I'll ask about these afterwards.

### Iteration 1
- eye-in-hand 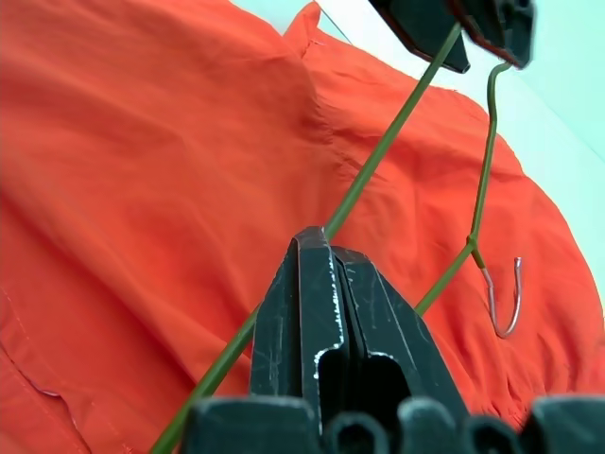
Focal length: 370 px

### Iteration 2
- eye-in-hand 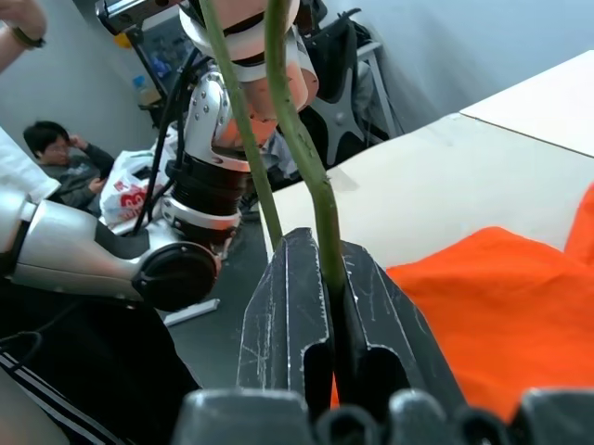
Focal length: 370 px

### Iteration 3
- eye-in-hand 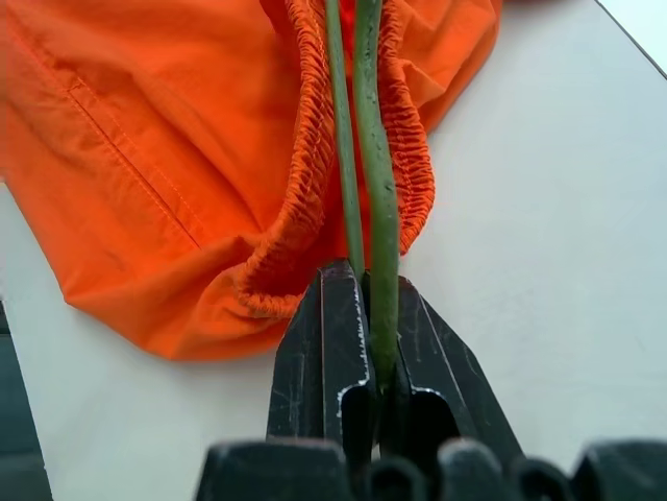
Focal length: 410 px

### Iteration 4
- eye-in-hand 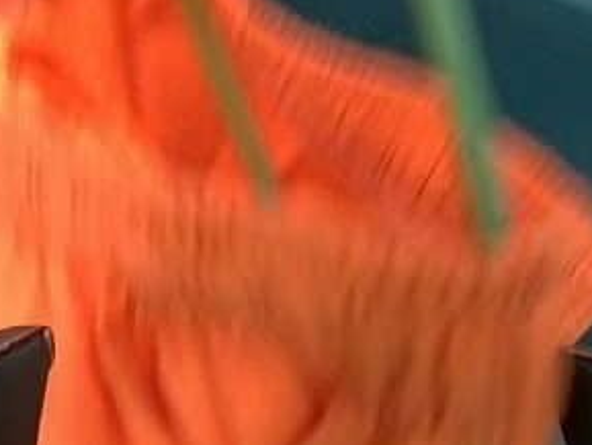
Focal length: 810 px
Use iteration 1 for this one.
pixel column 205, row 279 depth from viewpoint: 16.3 centimeters
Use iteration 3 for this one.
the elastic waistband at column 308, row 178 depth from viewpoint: 9.4 centimeters
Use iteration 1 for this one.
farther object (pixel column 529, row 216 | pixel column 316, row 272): pixel column 529, row 216
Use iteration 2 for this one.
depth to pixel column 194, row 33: 19.8 centimeters
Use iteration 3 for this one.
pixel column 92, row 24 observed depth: 21.0 centimeters
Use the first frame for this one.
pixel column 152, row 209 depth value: 17.0 centimeters
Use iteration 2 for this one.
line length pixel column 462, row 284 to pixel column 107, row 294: 28.1 centimeters
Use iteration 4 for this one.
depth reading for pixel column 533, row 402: 9.5 centimeters
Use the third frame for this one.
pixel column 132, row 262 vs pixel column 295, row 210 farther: pixel column 132, row 262
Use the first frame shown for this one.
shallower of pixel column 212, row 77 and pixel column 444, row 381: pixel column 444, row 381
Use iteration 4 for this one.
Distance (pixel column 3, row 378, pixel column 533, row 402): 6.0 centimeters
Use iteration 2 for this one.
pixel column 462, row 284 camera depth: 28.0 centimeters
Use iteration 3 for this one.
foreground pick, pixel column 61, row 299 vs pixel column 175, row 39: pixel column 61, row 299
